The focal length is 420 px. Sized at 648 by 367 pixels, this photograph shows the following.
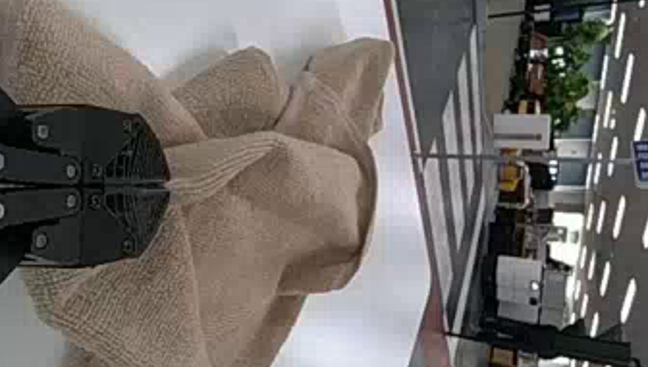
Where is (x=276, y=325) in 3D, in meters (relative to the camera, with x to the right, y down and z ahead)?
(-0.040, 0.119, 0.350)

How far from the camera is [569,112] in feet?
27.722

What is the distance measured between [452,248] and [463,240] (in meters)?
0.823

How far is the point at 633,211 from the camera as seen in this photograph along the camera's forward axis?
721.6cm

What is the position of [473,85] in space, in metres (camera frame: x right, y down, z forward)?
(2.108, -1.377, 5.974)

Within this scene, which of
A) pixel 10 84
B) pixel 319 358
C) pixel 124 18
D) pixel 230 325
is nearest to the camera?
pixel 10 84

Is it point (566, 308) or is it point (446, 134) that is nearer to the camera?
point (446, 134)

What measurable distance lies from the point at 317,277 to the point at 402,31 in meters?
3.073

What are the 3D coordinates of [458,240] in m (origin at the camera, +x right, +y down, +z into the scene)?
(1.790, 0.763, 5.648)

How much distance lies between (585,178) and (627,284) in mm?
2166

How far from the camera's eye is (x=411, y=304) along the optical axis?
0.740 metres

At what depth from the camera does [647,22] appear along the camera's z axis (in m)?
7.338

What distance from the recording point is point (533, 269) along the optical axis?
7.440 meters

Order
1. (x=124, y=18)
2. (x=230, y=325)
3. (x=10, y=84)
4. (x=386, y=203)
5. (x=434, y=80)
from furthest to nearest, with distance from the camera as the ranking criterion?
(x=434, y=80) > (x=386, y=203) > (x=230, y=325) > (x=124, y=18) > (x=10, y=84)

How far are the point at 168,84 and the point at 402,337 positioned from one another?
0.587 meters

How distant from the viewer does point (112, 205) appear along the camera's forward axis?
0.575ft

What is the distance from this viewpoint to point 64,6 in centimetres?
19.6

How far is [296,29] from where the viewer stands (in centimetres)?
37.3

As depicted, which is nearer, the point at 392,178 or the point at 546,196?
the point at 392,178

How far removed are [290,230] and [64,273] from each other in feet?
0.537

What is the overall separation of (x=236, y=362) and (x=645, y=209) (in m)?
8.335

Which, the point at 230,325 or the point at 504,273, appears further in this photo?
the point at 504,273

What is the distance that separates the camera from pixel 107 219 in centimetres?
17.2
